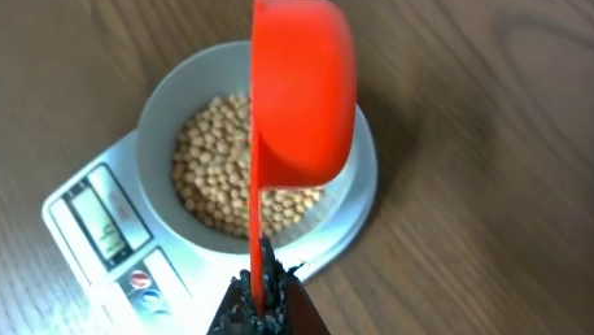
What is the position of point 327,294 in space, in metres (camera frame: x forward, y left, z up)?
(0.284, -0.019, -0.084)

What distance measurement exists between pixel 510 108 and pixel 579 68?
0.059 m

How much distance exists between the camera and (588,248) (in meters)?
0.290

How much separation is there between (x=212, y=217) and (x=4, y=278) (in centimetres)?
17.4

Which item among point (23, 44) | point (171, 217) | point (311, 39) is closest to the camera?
point (311, 39)

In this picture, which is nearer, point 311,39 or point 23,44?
point 311,39

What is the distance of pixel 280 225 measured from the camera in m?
0.250

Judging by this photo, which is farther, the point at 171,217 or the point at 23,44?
the point at 23,44

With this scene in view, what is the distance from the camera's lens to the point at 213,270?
0.265 meters

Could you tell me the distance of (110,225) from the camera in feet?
0.912

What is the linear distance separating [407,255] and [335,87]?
21.9 cm

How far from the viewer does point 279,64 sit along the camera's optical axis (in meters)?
0.091

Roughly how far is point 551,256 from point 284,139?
0.265m

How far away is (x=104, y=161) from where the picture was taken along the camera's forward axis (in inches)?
11.20

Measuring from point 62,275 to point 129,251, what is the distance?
0.061 m

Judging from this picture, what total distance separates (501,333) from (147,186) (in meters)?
0.235

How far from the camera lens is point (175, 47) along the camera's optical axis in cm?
32.8

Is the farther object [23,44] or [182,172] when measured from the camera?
[23,44]

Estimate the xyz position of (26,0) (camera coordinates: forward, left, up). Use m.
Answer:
(0.341, 0.236, 0.146)

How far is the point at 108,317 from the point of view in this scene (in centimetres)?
26.6

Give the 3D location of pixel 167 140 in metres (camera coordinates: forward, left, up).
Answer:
(0.247, 0.078, 0.016)

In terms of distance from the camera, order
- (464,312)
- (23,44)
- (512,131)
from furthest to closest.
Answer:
(23,44), (512,131), (464,312)

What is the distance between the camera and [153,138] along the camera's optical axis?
9.23 inches
